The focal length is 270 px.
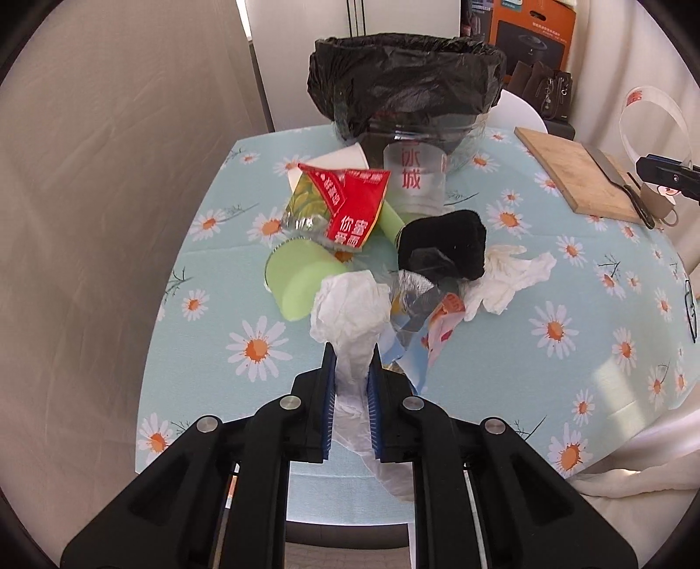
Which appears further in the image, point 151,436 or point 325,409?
point 151,436

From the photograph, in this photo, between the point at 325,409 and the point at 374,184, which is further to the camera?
the point at 374,184

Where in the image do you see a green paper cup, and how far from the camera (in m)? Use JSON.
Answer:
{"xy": [293, 280], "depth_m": 0.204}

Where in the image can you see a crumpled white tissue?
(350, 314)

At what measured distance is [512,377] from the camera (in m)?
0.20

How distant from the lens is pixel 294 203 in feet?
0.92

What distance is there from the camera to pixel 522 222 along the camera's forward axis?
298 millimetres

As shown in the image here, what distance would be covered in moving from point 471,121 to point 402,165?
124 mm

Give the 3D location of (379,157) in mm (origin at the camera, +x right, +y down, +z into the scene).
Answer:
(40, -168, 328)

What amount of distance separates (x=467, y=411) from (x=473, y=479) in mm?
161

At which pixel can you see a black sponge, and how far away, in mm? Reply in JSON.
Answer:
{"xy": [451, 245], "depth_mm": 204}

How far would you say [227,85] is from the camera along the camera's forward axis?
71.9 centimetres

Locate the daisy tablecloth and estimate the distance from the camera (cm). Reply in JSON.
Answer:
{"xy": [226, 280], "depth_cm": 28.6}

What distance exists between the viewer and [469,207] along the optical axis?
31.6cm

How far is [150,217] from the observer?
1.537ft

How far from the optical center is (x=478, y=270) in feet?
0.67

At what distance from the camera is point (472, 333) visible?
0.23 metres

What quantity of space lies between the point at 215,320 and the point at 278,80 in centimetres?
133.7

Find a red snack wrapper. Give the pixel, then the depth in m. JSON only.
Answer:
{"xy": [350, 205], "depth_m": 0.255}

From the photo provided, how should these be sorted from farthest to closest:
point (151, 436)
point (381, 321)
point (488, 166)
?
point (488, 166)
point (151, 436)
point (381, 321)

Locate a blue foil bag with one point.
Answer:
(420, 323)

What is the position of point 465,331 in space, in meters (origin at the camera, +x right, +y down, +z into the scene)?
(0.108, 0.043, 0.233)

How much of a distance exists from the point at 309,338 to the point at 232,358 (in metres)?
0.08
